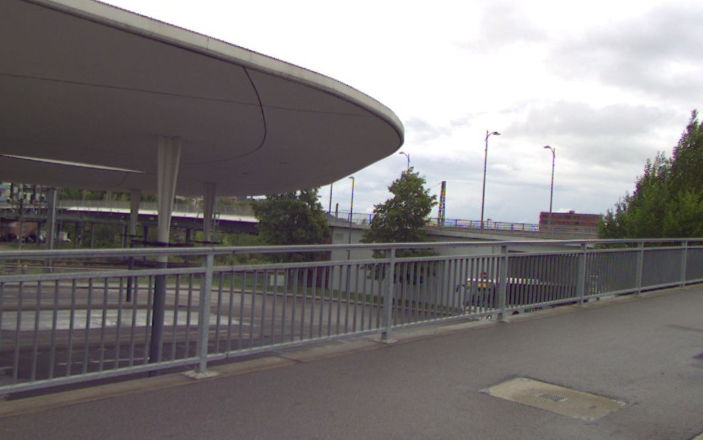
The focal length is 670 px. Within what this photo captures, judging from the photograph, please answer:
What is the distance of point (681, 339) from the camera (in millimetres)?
8499

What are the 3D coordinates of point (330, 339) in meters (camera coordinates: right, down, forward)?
(-1.09, 5.47, 32.22)

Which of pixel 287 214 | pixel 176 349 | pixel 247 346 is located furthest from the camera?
pixel 287 214

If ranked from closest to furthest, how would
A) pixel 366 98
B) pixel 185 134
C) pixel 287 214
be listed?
pixel 366 98 → pixel 185 134 → pixel 287 214

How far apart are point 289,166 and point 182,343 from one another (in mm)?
8816

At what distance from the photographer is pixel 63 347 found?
75.2 ft

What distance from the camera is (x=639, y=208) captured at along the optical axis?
1997cm

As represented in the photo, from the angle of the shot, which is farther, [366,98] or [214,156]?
[214,156]

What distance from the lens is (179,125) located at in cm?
1549

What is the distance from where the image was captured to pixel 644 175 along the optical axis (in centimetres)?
2019

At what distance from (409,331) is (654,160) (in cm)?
1455

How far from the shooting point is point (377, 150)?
72.6 feet

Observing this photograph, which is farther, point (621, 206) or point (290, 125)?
point (621, 206)

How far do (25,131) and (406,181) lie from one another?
136ft

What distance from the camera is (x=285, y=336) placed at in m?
31.7

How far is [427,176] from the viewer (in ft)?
190

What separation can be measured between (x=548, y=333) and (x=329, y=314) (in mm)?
3138

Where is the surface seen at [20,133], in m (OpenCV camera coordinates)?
(-9.48, -2.40, 17.93)

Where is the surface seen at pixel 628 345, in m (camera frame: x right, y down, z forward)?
(2.87, 1.29, 7.79)

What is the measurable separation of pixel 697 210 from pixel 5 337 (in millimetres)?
21903

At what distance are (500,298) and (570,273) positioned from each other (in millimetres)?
2110

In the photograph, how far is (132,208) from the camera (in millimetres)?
38492

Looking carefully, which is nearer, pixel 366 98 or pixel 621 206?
pixel 366 98
